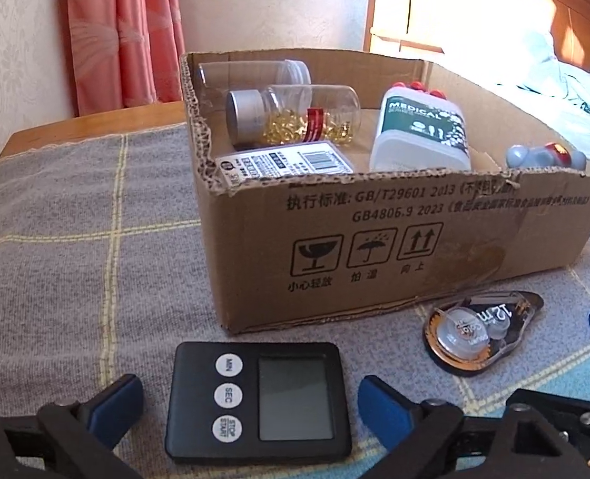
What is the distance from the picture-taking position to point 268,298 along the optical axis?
0.158 m

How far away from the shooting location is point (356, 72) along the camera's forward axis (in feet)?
1.190

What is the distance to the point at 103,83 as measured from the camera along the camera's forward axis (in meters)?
0.701

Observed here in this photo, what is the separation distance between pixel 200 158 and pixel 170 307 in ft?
0.256

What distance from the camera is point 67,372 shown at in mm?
140

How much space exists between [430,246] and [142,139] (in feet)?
0.842

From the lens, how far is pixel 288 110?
0.866ft

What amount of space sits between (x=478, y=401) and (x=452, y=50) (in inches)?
56.27

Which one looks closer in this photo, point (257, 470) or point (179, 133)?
point (257, 470)

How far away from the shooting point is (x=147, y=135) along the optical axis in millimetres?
320

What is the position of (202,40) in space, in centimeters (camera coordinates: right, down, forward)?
(-30.0, -70.4, 121.5)

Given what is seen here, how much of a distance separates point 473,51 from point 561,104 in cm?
40.8

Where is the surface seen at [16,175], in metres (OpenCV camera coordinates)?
(-0.227, -0.061, 0.264)

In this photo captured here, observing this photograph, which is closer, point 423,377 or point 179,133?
point 423,377

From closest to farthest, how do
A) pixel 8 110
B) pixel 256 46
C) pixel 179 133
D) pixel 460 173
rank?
pixel 460 173, pixel 179 133, pixel 8 110, pixel 256 46

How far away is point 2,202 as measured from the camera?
0.229 metres

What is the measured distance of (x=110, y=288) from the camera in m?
0.184
